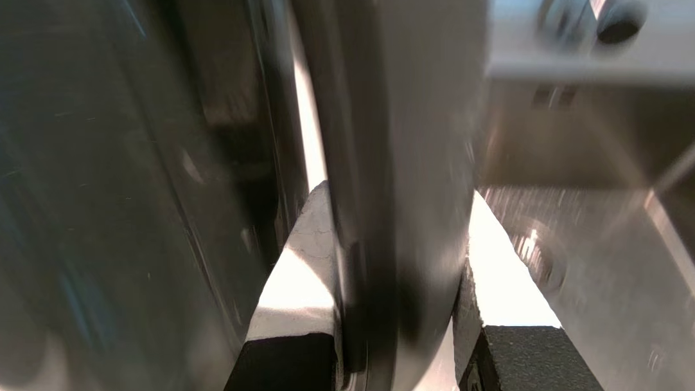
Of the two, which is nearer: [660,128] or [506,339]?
[506,339]

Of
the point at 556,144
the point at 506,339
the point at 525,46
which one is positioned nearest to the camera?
the point at 506,339

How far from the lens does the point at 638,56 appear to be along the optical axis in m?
0.438

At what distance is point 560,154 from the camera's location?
531mm

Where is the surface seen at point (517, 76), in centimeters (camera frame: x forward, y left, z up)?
(43.2, -17.5, 12.3)

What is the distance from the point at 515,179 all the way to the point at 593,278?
0.163 meters

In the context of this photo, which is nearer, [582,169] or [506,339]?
[506,339]

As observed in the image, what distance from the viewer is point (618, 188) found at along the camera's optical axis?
590mm

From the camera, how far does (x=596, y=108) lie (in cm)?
47.0

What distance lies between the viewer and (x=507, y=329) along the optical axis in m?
0.075

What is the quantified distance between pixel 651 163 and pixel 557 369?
0.612 m

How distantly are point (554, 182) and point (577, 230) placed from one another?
7.3 cm

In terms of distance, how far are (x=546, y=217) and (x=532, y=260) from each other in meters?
0.074

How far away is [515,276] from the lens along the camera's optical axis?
0.088 m

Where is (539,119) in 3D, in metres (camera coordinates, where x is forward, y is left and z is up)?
(0.483, -0.223, 0.088)

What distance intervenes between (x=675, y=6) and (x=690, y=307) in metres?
0.365

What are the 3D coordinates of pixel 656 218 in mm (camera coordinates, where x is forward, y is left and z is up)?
(583, -441, -34)

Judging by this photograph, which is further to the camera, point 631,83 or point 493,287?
point 631,83

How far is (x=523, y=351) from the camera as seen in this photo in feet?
0.233

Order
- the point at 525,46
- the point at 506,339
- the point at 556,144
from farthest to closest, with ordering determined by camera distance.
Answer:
1. the point at 556,144
2. the point at 525,46
3. the point at 506,339

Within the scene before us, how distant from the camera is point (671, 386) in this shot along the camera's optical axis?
46.0 cm

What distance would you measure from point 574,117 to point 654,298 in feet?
0.858

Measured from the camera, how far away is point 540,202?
1.908 ft
